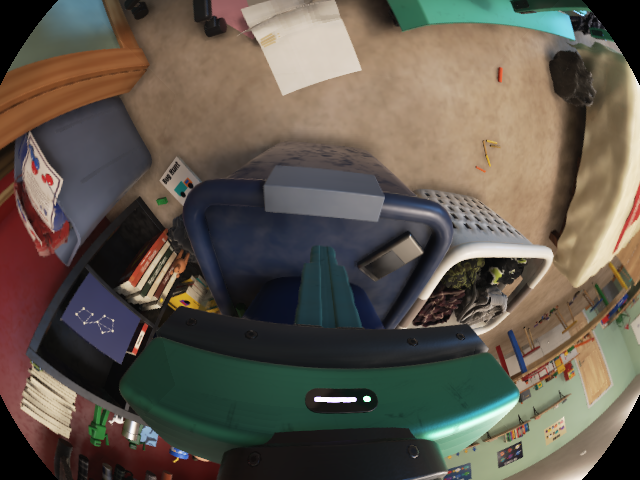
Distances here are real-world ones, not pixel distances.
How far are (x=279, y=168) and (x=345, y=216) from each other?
0.101m

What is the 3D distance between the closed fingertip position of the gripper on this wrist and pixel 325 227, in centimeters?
8.3

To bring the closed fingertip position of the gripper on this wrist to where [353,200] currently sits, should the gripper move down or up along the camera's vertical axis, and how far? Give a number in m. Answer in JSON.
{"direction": "up", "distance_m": 0.059}

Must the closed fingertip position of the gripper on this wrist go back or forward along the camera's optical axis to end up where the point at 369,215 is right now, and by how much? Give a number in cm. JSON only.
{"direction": "forward", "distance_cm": 2.6}

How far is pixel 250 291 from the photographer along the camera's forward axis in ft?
1.256

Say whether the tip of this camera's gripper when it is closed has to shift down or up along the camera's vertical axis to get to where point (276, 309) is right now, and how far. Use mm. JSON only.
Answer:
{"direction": "down", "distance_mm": 78}

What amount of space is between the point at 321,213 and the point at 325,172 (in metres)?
0.056

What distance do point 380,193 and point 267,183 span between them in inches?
4.78

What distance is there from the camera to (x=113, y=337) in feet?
1.331

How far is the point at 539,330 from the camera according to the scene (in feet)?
5.988

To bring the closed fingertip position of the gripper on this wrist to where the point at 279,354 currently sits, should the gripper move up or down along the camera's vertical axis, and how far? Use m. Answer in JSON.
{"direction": "down", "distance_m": 0.019}

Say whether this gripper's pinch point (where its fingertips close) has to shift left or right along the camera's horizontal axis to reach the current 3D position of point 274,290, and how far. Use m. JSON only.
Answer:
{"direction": "left", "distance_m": 0.072}

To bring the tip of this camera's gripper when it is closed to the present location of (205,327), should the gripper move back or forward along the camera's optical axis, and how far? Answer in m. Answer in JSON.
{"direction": "back", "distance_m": 0.143}

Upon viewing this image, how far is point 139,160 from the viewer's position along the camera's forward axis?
1.610 ft

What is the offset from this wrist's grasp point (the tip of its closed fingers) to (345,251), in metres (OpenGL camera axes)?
(0.035, 0.000, -0.102)

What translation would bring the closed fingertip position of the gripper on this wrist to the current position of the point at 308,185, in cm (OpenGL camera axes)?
(-1.4, 7.4, -1.1)

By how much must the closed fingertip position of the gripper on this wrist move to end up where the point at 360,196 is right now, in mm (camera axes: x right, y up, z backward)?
(41, 62, -11)

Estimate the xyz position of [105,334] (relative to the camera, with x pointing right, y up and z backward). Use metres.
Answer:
(-0.677, -0.298, -0.382)

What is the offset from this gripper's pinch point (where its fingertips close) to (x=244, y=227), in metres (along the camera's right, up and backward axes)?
(-0.107, 0.034, -0.079)

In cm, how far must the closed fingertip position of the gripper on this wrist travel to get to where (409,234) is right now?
13.8
